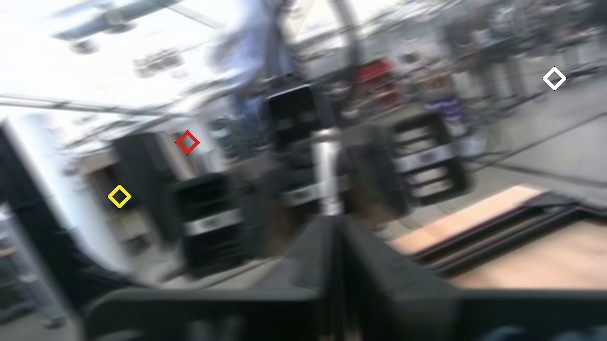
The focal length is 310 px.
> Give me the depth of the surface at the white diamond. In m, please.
4.00m
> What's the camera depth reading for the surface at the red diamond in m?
4.37m
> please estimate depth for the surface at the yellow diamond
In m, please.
4.33m
